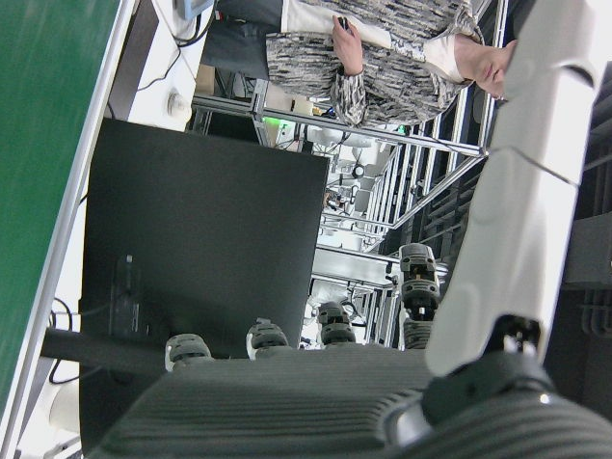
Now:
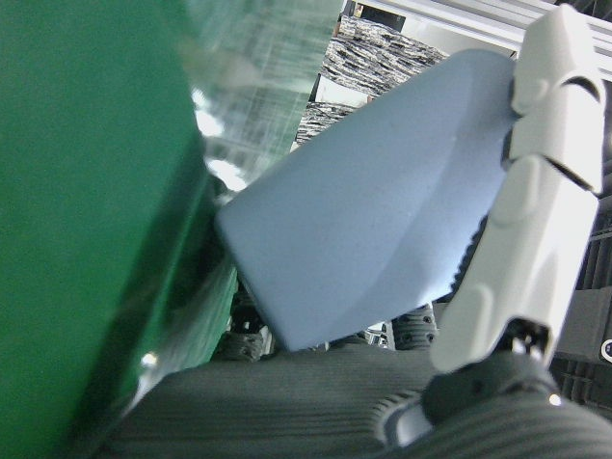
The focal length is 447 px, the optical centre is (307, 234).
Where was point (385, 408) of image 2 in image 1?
moved
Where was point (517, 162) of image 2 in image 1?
moved
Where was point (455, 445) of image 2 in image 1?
on the gripper
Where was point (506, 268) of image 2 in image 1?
moved
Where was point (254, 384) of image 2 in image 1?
on the gripper
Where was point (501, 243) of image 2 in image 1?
moved
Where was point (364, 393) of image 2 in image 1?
on the gripper
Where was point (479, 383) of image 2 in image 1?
on the gripper
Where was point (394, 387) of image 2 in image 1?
on the gripper
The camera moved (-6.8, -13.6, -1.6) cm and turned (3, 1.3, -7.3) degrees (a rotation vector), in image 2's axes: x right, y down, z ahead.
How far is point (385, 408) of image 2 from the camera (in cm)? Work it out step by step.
In image 1: it moved, so can't triangulate
Depth by eye ≈ 9.5 cm
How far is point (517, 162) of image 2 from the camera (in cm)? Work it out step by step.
In image 1: it moved, so can't triangulate
Depth by eye ≈ 10.6 cm
